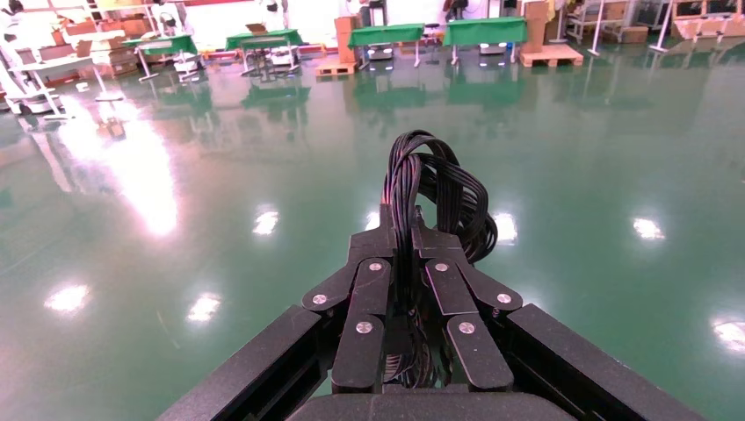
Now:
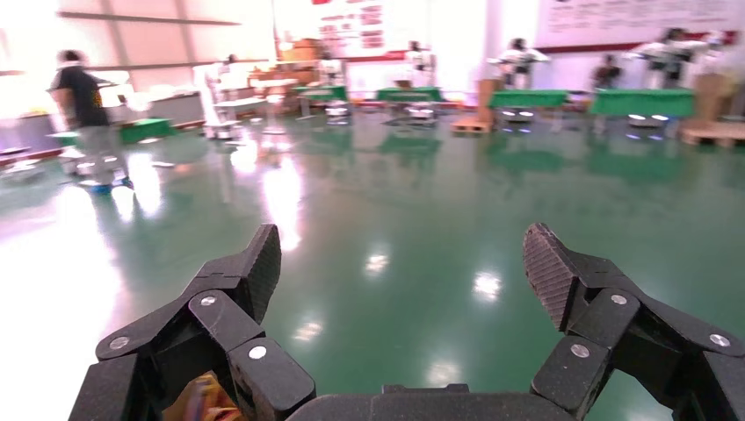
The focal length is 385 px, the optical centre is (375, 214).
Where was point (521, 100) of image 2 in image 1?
[380, 37]
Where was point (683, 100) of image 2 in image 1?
[518, 27]
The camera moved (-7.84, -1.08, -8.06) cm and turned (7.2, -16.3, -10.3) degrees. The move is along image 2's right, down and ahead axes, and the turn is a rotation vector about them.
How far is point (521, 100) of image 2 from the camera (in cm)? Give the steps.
Match in image 1: (380, 37)
Lens distortion: small
With the camera's turn undone = (380, 37) rotated by (-7.2, 16.3, 10.3) degrees = (518, 98)
Disparity in x = 518 - 521 = -3 px, too small to triangulate
Depth: about 641.2 cm
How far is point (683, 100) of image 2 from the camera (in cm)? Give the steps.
Match in image 1: (518, 27)
Lens distortion: small
With the camera's turn undone = (518, 27) rotated by (-7.2, 16.3, 10.3) degrees = (682, 99)
Disparity in x = 682 - 683 = -1 px, too small to triangulate
Depth: about 559.4 cm
